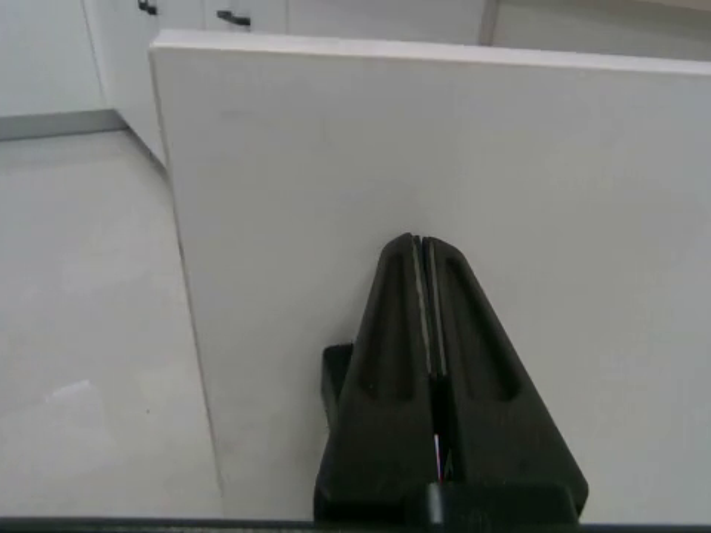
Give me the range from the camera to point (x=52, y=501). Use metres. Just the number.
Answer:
0.810
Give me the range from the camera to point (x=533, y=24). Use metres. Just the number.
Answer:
0.402
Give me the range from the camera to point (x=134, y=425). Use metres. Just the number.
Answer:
0.945
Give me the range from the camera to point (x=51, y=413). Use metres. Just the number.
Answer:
0.960
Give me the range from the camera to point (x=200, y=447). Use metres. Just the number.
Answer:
0.910
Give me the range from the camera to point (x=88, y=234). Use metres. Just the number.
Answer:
1.534
